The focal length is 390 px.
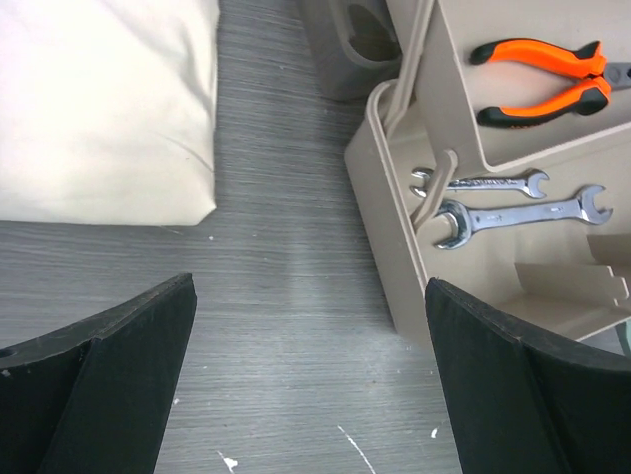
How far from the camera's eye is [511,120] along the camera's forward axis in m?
0.24

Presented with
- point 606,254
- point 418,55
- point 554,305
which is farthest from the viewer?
point 606,254

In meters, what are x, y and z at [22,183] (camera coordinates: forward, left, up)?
(0.264, 0.200, 0.037)

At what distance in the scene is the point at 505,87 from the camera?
0.26 meters

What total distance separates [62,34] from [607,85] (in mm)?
375

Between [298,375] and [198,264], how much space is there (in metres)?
0.13

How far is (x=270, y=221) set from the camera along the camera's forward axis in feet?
1.13

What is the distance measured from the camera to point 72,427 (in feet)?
0.24

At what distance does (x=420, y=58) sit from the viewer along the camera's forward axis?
0.755ft

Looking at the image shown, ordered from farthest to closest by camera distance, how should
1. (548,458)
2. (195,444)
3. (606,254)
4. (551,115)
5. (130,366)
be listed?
(606,254), (195,444), (551,115), (130,366), (548,458)

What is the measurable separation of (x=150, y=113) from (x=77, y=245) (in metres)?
0.12

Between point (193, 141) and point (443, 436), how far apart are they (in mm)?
349

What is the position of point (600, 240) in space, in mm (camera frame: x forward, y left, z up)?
(414, -304, -4)

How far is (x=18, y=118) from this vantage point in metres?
0.26

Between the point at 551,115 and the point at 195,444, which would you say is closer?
the point at 551,115

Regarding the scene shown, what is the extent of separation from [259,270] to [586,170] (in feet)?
1.22

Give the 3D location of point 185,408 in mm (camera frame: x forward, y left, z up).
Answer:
(316, 106, -140)

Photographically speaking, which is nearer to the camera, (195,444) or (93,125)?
(93,125)

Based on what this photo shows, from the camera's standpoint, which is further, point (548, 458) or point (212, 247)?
point (212, 247)

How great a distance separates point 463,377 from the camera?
4.38 inches

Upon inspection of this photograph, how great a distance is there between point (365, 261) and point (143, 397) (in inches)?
10.86

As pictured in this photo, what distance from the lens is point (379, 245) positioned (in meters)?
0.33

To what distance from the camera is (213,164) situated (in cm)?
33.5
